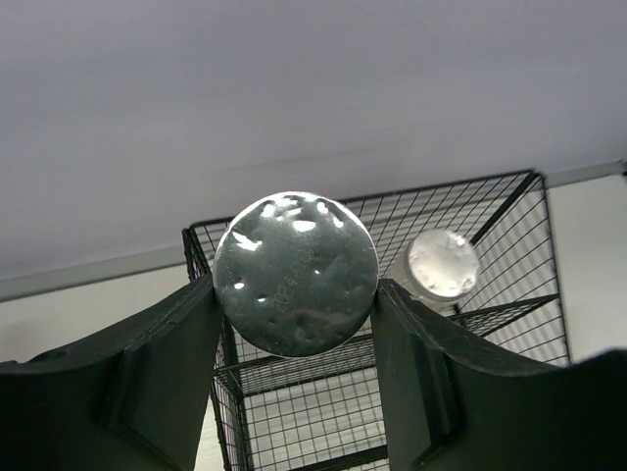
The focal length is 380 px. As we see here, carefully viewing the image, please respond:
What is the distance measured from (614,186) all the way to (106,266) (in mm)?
734

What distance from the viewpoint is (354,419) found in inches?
15.87

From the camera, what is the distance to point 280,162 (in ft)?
1.33

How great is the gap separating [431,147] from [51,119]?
1.245 ft

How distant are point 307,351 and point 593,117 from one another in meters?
0.54

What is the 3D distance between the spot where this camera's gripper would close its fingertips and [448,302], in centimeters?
17.4

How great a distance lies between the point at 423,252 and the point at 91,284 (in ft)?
1.28

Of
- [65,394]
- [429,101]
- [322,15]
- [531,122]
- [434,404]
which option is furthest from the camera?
[531,122]

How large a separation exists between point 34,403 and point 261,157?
36.0 cm

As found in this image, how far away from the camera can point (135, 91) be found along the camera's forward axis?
293mm

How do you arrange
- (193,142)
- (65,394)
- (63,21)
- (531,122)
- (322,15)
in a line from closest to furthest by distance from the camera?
(65,394) → (63,21) → (322,15) → (193,142) → (531,122)

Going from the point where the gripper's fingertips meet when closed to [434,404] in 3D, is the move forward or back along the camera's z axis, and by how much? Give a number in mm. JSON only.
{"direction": "back", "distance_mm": 73}

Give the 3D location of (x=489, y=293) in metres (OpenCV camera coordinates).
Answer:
(0.227, 0.066, 0.481)

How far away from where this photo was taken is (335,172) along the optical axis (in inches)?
17.48

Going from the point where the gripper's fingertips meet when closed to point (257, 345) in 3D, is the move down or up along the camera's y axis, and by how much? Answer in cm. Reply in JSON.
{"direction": "down", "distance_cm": 2.0}

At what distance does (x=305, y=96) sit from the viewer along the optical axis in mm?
340

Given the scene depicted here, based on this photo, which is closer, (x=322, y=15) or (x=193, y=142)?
(x=322, y=15)

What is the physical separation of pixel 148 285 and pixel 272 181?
7.79 inches

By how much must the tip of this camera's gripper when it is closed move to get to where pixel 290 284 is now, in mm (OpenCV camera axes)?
(-1, -2, -17)

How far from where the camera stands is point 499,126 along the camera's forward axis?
1.477 feet

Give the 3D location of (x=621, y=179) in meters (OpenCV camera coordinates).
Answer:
(0.483, -0.097, 0.586)

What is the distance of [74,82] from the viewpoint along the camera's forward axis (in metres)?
0.27

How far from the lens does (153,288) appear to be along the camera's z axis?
0.46 meters

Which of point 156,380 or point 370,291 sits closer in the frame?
point 156,380

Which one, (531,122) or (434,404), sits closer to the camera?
(434,404)

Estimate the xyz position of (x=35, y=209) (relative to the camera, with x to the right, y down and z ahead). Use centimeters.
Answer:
(-27.0, -3.2, 37.3)

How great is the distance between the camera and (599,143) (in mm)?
548
